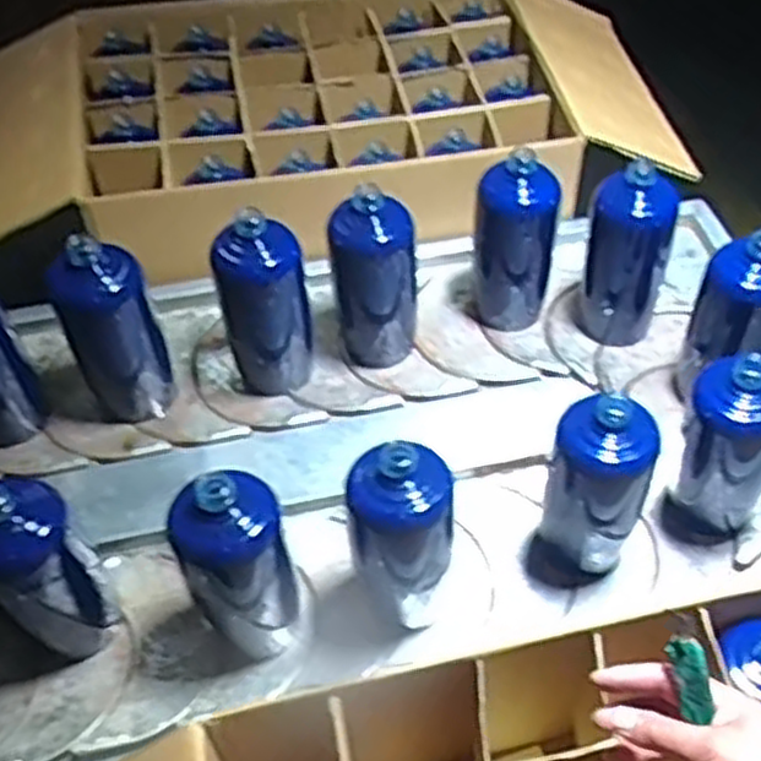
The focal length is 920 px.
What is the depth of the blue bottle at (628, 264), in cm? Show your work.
Endpoints: (643, 159), (607, 344)
Actual size ≈ 19.8 cm
Size in pixels = √((643 − 607)² + (344 − 159)²) = 188 px
Depth = focal length × actual size / size in pixels = 920 × 19.8 / 188 = 96.9 cm
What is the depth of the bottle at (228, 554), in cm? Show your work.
Endpoints: (206, 472), (269, 659)
Actual size ≈ 15.0 cm
Size in pixels = √((269 − 206)² + (659 − 472)²) = 197 px
Depth = focal length × actual size / size in pixels = 920 × 15.0 / 197 = 70.1 cm
